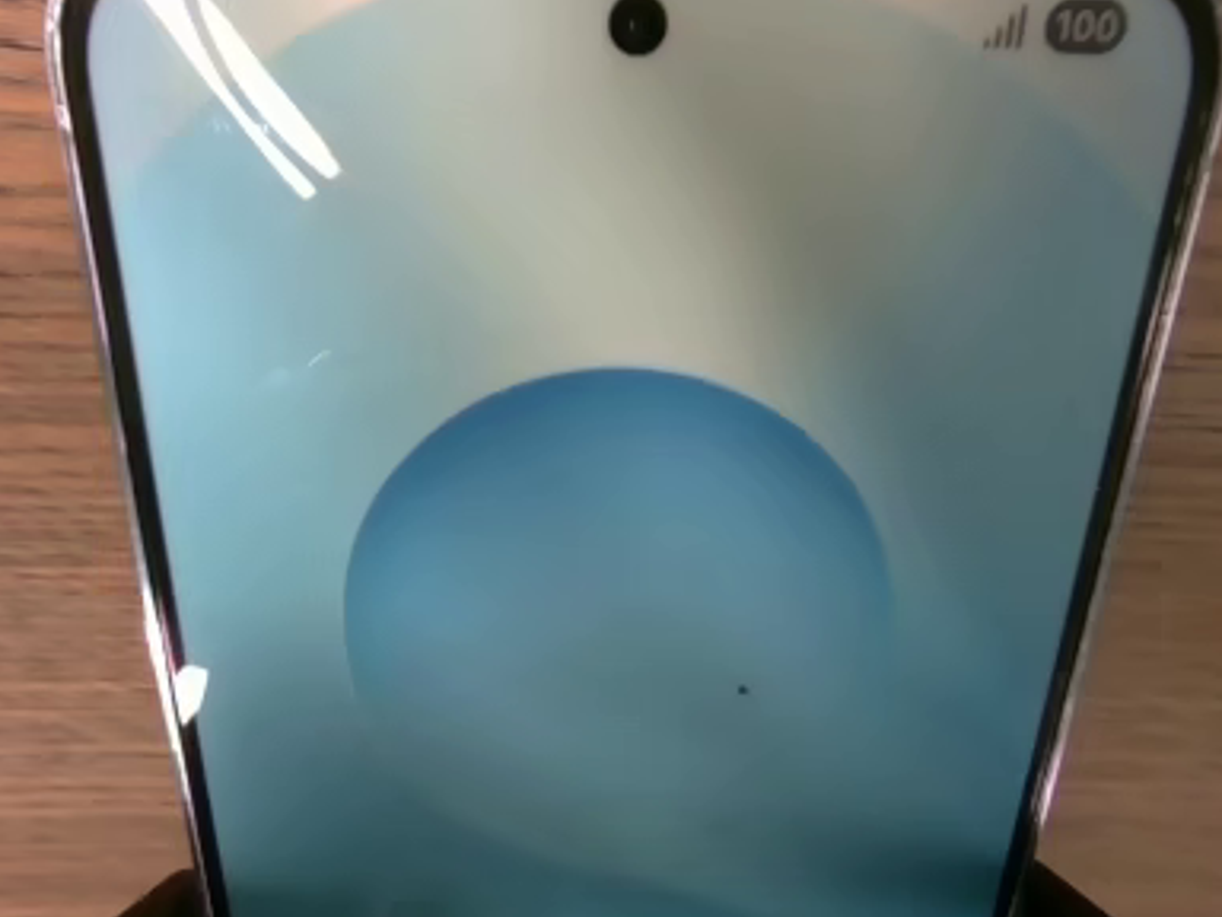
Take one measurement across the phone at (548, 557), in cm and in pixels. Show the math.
True span: about 7.3 cm
Edges: (141, 557), (1102, 557)
Apparent span = 1102 - 141 = 961 px
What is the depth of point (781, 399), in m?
0.074
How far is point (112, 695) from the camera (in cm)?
12.1
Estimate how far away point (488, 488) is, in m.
0.075
